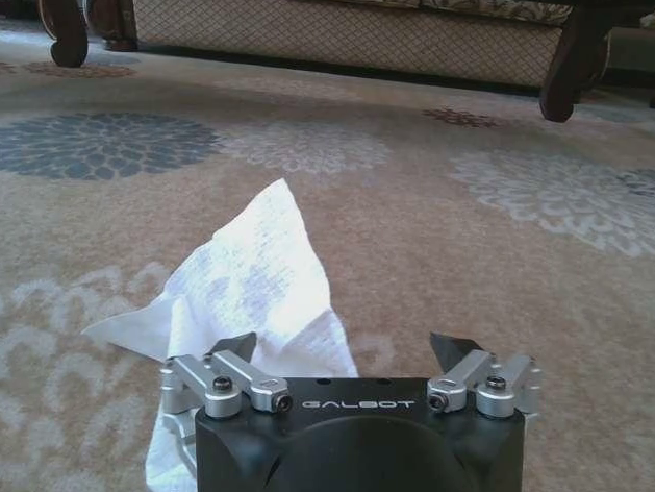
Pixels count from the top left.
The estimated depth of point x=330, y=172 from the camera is 647mm.
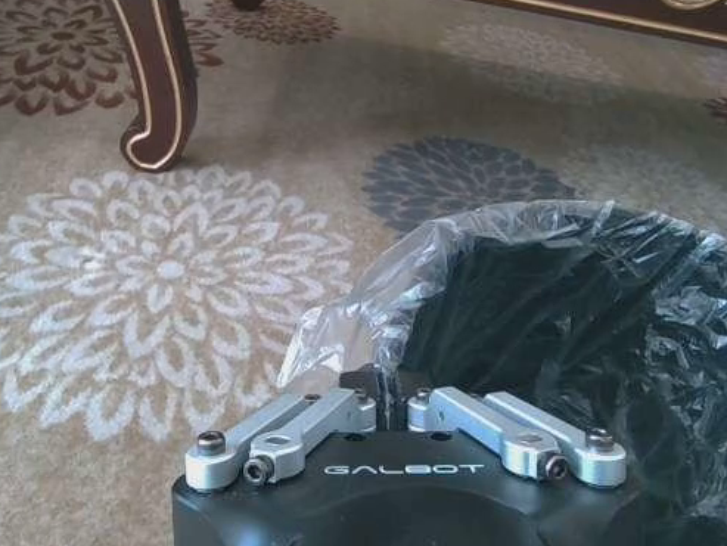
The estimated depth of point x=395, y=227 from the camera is 806mm.
